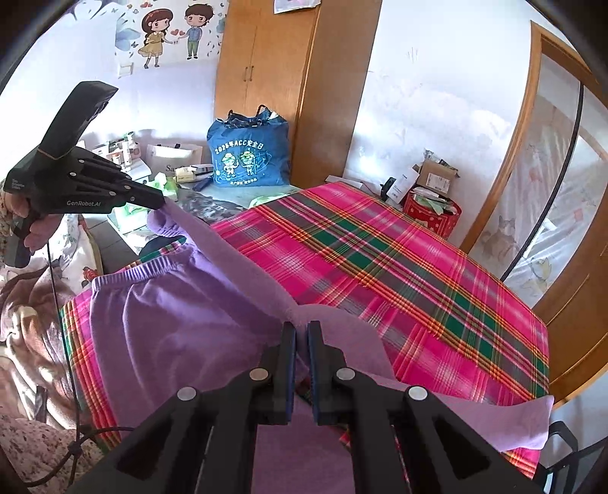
- Measure the straight-line distance from the surface at (x=295, y=149) to the surface at (x=319, y=261). Use millimetres.
- ~930 mm
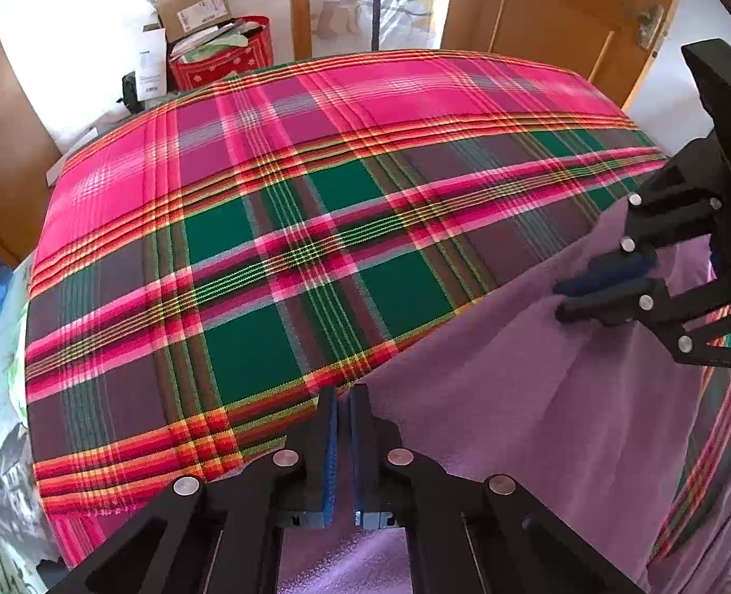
- Measure the straight-line distance from the surface at (x=163, y=319) to the surface at (x=172, y=478). Use millimetres.
- ~77 mm
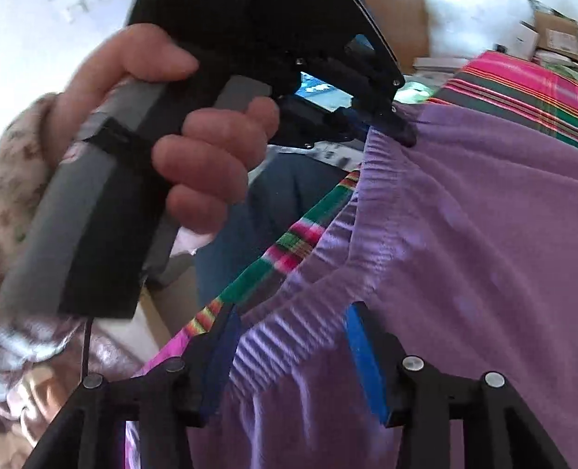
- Measure the straight-line distance from the surface at (x=200, y=202) to the surface at (x=490, y=180). Use millimetres.
- ~169 mm
